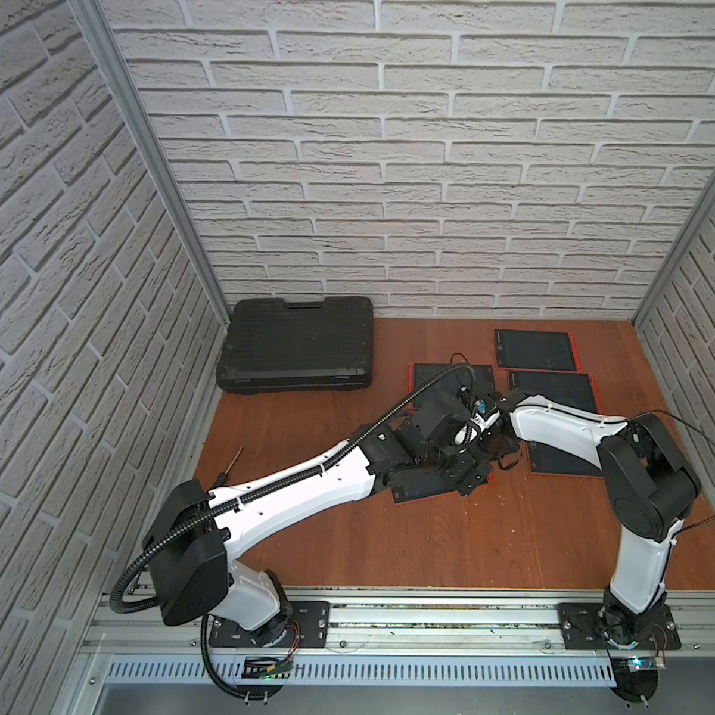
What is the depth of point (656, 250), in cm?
109.5
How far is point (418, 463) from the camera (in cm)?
57.9
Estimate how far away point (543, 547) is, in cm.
84.9
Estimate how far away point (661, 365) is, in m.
1.177
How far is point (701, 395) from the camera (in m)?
1.007
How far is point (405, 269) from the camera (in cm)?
115.0
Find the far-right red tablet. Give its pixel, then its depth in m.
(537, 350), 1.161 m
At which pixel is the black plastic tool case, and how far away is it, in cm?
(269, 344), 106.9 cm
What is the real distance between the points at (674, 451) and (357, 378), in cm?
67.8
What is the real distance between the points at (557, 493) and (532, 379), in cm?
29.6
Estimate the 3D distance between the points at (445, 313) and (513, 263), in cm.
24.3
